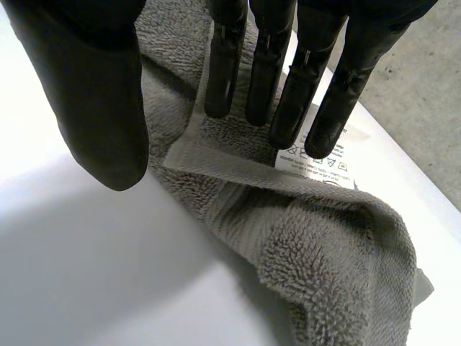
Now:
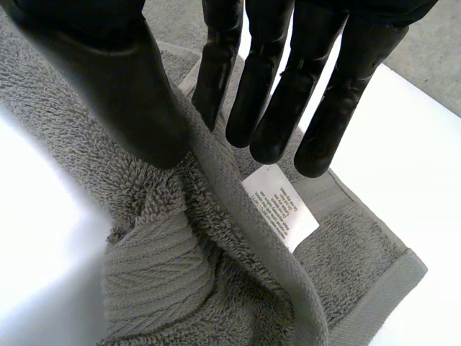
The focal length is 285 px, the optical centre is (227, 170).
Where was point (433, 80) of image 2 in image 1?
[437, 165]
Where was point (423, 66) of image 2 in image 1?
[430, 150]
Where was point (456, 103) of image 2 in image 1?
[455, 194]
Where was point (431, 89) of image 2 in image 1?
[433, 174]
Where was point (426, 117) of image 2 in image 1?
[430, 205]
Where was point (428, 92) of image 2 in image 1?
[430, 176]
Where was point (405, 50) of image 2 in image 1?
[416, 130]
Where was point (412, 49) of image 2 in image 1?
[422, 131]
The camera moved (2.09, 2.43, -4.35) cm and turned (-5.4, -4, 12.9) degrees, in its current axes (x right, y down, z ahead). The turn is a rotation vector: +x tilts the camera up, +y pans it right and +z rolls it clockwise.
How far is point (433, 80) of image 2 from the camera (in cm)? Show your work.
Match in image 1: (437, 165)
Lens distortion: small
Without the rotation = (437, 165) rotated by (5.4, 4, -12.9) degrees = (463, 85)
Parallax in x = 463 - 433 = 30 px
Pixels from centre = 463 - 227 = 236 px
Depth = (focal length × move right - pixels from centre × move ahead) / parallax = (285 × 2.09 - 236 × (-4.35)) / 30 = (595.65 - (-1026.6)) / 30 = 1622.25 / 30 = 54.1 cm
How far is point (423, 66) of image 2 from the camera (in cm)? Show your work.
Match in image 1: (430, 150)
Lens distortion: small
Without the rotation = (430, 150) rotated by (5.4, 4, -12.9) degrees = (452, 70)
Parallax in x = 452 - 423 = 29 px
Pixels from centre = 452 - 227 = 225 px
Depth = (focal length × move right - pixels from centre × move ahead) / parallax = (285 × 2.09 - 225 × (-4.35)) / 29 = (595.65 - (-978.75)) / 29 = 1574.4 / 29 = 54.3 cm
